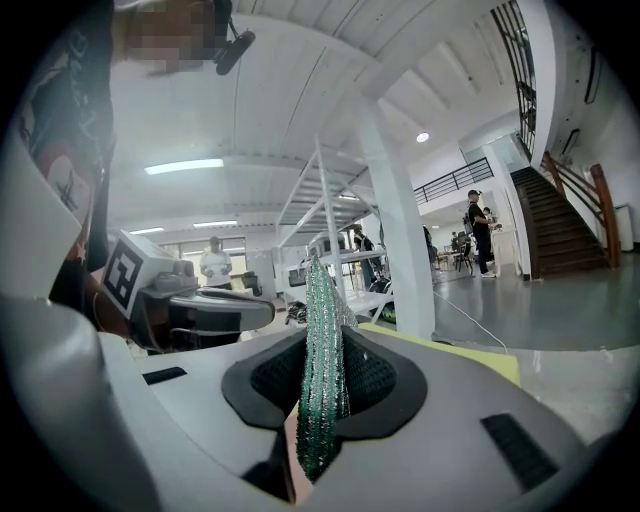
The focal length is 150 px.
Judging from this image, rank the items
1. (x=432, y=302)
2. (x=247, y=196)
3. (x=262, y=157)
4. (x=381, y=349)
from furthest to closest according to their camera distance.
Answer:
1. (x=247, y=196)
2. (x=262, y=157)
3. (x=432, y=302)
4. (x=381, y=349)

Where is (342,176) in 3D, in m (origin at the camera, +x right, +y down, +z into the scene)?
(0.164, -0.836, 1.509)

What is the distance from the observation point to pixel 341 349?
8.2cm

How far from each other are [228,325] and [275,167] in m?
2.774

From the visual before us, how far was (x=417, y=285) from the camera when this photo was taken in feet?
3.102

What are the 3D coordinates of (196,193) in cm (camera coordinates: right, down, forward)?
(-288.2, -134.2, 257.6)

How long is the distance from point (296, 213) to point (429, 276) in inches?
78.49

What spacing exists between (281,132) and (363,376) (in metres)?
2.600

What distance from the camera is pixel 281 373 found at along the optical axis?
6.8 cm

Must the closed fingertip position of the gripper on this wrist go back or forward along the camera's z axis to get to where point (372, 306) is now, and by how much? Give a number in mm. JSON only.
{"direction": "forward", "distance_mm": 990}

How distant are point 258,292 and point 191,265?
474.6 cm

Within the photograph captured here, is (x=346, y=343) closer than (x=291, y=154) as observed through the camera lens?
Yes

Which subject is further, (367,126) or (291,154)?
(291,154)

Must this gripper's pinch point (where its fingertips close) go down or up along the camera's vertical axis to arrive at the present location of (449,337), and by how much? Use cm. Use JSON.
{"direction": "down", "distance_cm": 60.7}

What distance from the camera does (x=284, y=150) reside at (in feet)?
7.077

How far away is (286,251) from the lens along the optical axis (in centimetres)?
512.0

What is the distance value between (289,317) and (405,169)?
247.9cm

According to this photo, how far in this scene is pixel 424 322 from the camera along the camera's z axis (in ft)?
3.117

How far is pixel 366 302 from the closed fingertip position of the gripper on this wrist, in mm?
1209

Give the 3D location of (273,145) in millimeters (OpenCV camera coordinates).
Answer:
(-845, -1714, 1998)

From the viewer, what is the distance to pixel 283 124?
64.98 inches

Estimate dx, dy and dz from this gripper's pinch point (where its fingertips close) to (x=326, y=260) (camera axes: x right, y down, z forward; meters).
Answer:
(0.002, -0.009, 0.956)

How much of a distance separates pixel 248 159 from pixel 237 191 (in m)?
1.194

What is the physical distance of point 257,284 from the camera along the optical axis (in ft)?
14.607

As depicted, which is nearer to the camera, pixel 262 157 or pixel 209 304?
pixel 209 304

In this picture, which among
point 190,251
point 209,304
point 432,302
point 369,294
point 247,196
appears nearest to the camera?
point 209,304

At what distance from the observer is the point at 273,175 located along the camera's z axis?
2.761m
